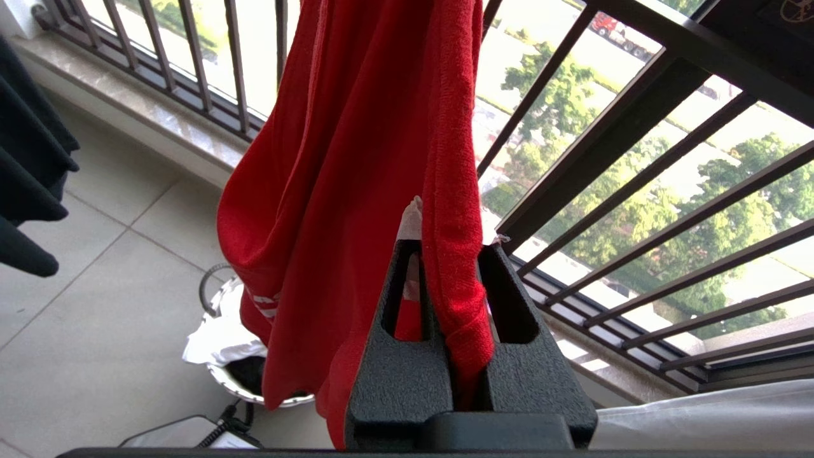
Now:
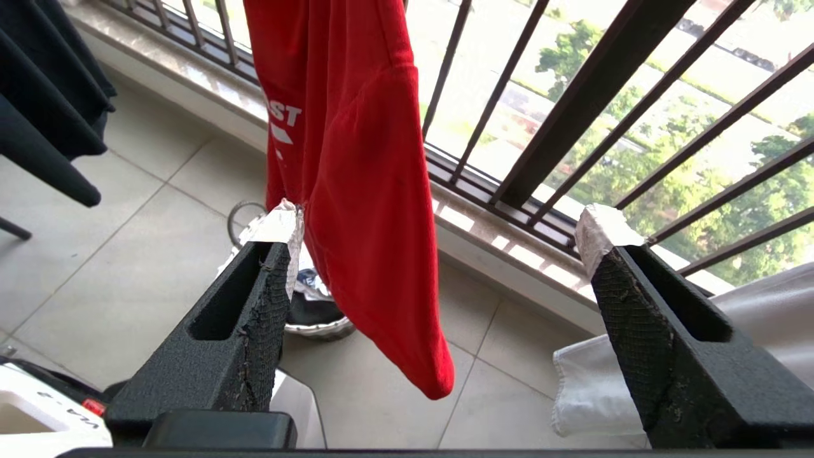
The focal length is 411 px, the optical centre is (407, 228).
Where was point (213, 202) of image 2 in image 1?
[181, 249]
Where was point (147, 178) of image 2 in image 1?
[108, 222]
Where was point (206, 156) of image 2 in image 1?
[173, 199]
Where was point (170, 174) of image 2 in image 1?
[133, 218]
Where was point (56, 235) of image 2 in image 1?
[2, 288]
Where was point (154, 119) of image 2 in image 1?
[116, 157]
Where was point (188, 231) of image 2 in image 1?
[152, 281]
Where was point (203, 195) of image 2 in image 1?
[168, 241]
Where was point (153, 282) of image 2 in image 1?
[112, 339]
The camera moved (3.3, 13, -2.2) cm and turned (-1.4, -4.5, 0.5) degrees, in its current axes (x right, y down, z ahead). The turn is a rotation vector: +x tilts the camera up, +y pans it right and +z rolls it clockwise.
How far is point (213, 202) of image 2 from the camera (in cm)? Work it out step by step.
In image 1: (181, 249)
Lens distortion: small
With the camera's turn undone = (181, 249) rotated by (1.4, 4.5, -0.5) degrees = (222, 240)
Disparity in y = 240 - 202 = 38 px
Pixels from centre = 240 - 228 = 12 px
Depth = (focal length * move down - pixels from centre * move ahead) / disparity = (411 * 13 - 12 * (-2.2)) / 38 = (5343 - (-26.4)) / 38 = 5369.4 / 38 = 141.3 cm
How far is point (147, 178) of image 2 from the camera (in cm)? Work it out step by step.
In image 1: (108, 222)
Lens distortion: small
With the camera's turn undone = (108, 222) rotated by (1.4, 4.5, -0.5) degrees = (155, 215)
Disparity in y = 215 - 178 = 37 px
Pixels from centre = 215 - 228 = -13 px
Depth = (focal length * move down - pixels from centre * move ahead) / disparity = (411 * 13 - (-13) * (-2.2)) / 37 = (5343 - 28.6) / 37 = 5314.4 / 37 = 143.6 cm
